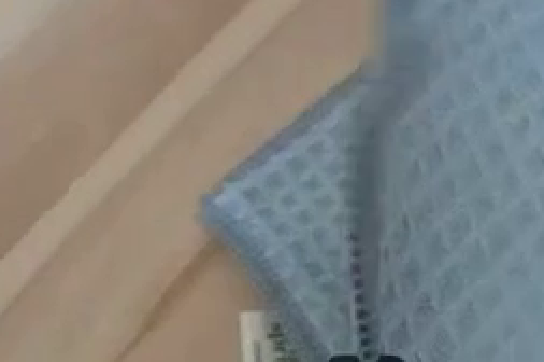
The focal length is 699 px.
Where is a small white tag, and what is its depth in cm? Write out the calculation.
Position in the image: (267, 356)
Opposite edges: (240, 361), (298, 354)
Apparent size = √((298 - 240)² + (361 - 354)²) = 58 px
Real size ≈ 1.5 cm
Distance = focal length · real size / apparent size = 699 · 1.5 / 58 = 18.1 cm
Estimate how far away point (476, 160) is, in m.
0.175
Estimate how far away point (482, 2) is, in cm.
18.3
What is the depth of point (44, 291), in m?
0.193
